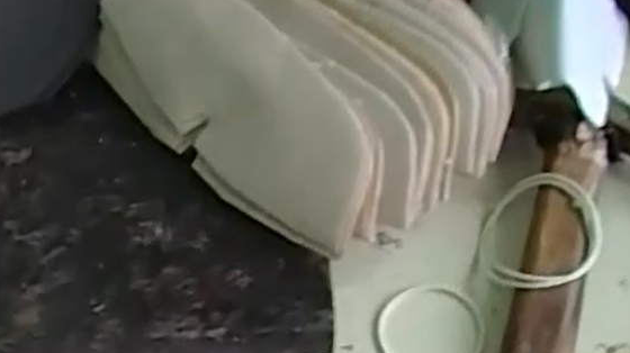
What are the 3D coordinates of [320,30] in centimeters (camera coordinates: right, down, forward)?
(0.2, -6.4, 37.0)

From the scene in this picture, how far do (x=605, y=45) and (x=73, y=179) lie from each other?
27.2 cm

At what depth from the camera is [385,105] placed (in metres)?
0.333

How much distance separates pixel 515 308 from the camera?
33.1cm

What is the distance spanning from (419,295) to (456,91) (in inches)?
3.36

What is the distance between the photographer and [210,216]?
34.9 centimetres

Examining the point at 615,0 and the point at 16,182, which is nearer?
the point at 16,182

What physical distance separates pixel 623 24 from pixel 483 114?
153 mm

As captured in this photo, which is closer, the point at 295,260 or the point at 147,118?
the point at 295,260

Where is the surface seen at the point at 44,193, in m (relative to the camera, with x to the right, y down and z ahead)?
(-0.115, 0.007, 0.355)

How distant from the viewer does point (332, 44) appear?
14.42 inches

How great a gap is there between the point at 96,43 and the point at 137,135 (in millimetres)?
60

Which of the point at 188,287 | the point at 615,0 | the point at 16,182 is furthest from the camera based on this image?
the point at 615,0

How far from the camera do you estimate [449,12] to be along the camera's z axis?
0.400 meters

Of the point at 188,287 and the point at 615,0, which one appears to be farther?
the point at 615,0

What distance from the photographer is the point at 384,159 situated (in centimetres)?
32.9

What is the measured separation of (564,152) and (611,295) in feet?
0.220

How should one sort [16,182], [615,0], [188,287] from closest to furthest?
[188,287]
[16,182]
[615,0]

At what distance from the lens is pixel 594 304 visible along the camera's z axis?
34.0cm

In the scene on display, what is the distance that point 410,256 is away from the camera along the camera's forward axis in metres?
0.365

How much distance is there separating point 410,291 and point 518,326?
0.047 metres

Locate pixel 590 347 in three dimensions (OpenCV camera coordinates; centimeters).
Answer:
(10.7, 6.7, 33.0)

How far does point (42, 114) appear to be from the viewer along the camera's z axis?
1.249 feet
